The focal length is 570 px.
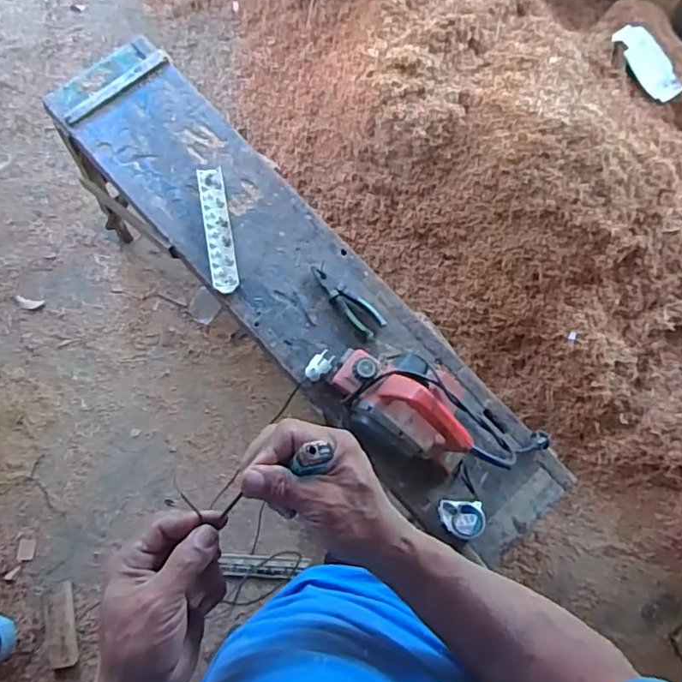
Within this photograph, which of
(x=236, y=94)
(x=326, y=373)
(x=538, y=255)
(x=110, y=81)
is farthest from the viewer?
(x=236, y=94)

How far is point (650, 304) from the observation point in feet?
4.70

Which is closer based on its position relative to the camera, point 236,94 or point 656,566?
point 656,566

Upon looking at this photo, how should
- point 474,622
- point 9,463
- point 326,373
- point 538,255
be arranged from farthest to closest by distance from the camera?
point 9,463 > point 538,255 > point 326,373 > point 474,622

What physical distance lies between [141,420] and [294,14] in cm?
123.4

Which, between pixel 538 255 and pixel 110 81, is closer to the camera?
pixel 110 81

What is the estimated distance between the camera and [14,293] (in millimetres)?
1615

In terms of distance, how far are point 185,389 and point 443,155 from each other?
894 mm

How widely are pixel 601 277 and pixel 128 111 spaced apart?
111.8 centimetres

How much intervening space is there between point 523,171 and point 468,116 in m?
0.18

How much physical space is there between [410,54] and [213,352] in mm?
898

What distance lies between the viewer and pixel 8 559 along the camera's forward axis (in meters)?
1.46

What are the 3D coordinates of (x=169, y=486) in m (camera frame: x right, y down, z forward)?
(-0.457, 0.386, 1.492)

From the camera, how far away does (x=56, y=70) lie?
1776 mm

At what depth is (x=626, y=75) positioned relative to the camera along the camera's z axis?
154.6 cm

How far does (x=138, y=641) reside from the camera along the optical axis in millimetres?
347

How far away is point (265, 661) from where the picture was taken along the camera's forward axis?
0.41 meters

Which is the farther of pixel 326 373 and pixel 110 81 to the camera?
pixel 110 81

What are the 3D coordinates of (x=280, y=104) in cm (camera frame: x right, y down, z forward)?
(-17.6, -68.0, 168.3)

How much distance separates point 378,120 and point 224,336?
68.7 centimetres

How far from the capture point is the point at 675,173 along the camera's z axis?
1.44 meters

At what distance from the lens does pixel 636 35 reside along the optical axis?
1538 mm

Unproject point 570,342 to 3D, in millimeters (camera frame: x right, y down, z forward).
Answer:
(539, 5, 1383)
